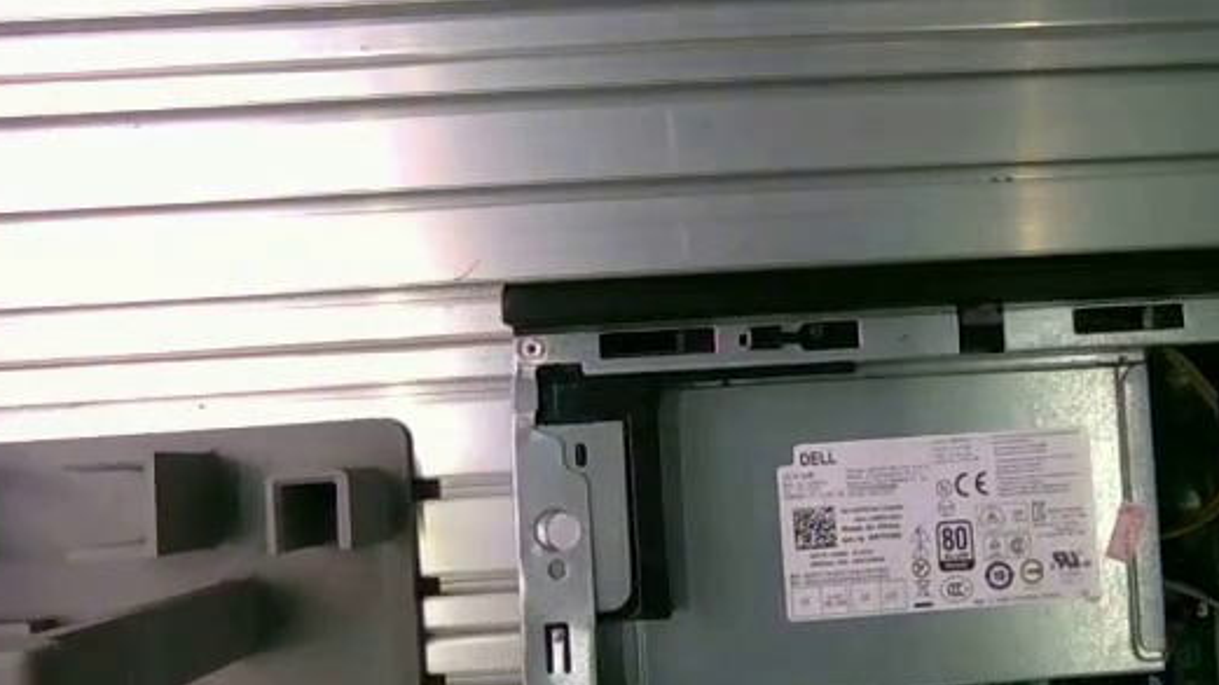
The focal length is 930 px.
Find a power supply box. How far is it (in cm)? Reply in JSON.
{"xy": [906, 527], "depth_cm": 22.5}
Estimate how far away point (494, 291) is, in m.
0.382
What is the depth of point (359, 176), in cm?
38.2
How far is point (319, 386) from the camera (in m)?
0.379
